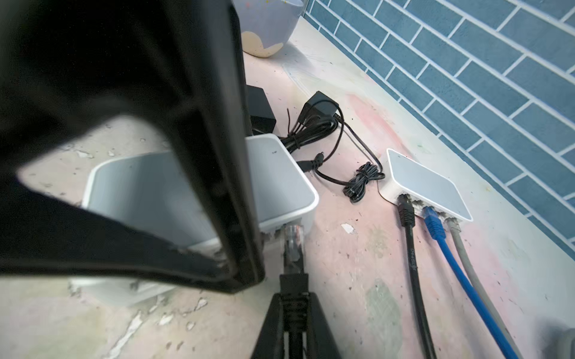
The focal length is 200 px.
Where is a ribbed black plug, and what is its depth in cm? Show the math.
Position in the image: (406, 211)
Edge pixels: (402, 194), (409, 227)
Apparent span = √((409 - 402)² + (227 - 194)²) = 34 px
Actual span ≈ 3.5 cm
Distance from the camera = focal length · actual span / apparent span = 200 · 3.5 / 34 = 20.6 cm
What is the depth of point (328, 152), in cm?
24.0
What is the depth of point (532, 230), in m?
0.35
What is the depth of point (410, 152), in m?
0.34
